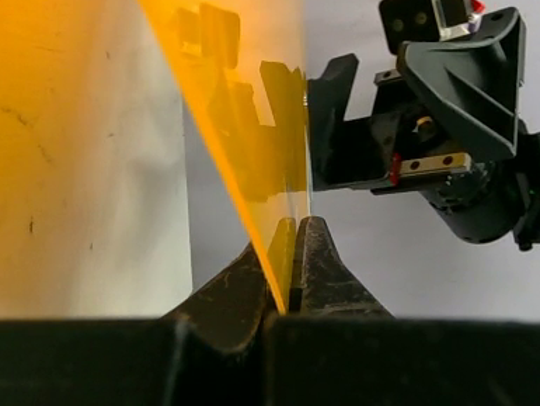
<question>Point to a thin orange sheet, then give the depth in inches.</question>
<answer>(x=48, y=33), 7 in</answer>
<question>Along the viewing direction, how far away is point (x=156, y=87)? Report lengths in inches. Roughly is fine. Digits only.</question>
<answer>13</answer>
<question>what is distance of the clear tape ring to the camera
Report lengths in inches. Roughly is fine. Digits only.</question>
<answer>not in frame</answer>
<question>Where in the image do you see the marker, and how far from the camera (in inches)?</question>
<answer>marker not found</answer>
